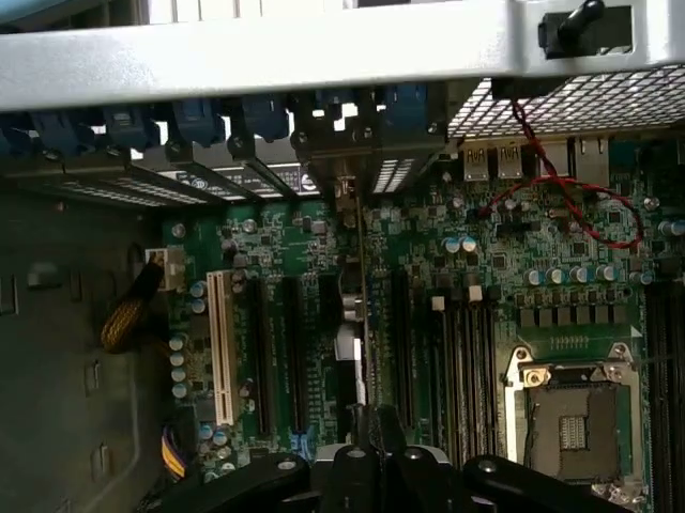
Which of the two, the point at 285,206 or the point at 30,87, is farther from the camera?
the point at 285,206

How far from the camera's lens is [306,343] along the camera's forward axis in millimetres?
245

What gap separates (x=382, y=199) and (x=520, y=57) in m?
0.154

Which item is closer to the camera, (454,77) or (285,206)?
(454,77)

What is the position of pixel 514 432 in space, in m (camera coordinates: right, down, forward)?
(0.100, 0.099, 0.241)

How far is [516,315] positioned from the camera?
0.790ft

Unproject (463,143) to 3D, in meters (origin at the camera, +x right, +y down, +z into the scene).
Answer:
(0.061, -0.059, 0.211)

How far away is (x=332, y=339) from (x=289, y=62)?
0.178m

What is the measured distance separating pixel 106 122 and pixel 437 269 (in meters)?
0.178

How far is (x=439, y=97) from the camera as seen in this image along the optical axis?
13.0 cm

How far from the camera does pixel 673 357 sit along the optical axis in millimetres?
237

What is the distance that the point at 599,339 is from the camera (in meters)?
0.239

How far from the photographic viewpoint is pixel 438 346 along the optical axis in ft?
0.787

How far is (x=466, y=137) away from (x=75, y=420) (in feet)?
0.710

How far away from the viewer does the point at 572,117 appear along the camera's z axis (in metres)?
0.180

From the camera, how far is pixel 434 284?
24.2 centimetres

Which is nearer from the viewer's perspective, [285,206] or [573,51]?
[573,51]

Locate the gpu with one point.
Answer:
[359, 321]

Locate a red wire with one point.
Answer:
(572, 206)

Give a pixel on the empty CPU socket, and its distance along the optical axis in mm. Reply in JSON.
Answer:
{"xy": [573, 422], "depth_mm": 240}
